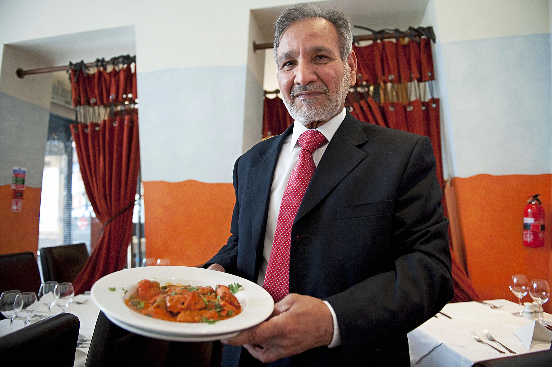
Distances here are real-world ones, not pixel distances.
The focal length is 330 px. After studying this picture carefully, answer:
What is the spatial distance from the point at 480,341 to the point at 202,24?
2806mm

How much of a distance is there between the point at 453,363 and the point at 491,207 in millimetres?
1363

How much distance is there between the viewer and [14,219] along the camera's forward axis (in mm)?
3244

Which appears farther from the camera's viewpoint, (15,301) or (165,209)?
(165,209)

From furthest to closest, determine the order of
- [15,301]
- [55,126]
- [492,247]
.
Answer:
1. [55,126]
2. [492,247]
3. [15,301]

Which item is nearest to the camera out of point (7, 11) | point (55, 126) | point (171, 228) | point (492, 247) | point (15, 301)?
point (15, 301)

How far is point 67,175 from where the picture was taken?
4398 mm

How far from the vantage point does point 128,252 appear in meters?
3.68

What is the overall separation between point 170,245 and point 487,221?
2.38 metres

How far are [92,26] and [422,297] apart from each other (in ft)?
11.2

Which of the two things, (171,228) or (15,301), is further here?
(171,228)

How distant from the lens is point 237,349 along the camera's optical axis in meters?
0.94

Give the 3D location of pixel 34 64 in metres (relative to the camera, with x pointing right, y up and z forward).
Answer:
(-2.58, 1.28, 3.53)

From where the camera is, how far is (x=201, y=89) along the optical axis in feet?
8.86

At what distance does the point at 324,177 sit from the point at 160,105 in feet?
7.48

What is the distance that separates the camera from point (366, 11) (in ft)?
8.92

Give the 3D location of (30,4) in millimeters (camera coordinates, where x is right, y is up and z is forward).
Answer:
(-2353, 1718, 3160)

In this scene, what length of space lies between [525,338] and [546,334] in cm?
7

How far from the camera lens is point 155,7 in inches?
111

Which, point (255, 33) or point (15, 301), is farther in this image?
point (255, 33)

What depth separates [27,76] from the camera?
342 cm

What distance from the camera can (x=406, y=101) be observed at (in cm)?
287

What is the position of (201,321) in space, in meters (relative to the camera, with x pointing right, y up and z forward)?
(-0.15, -0.27, 0.64)
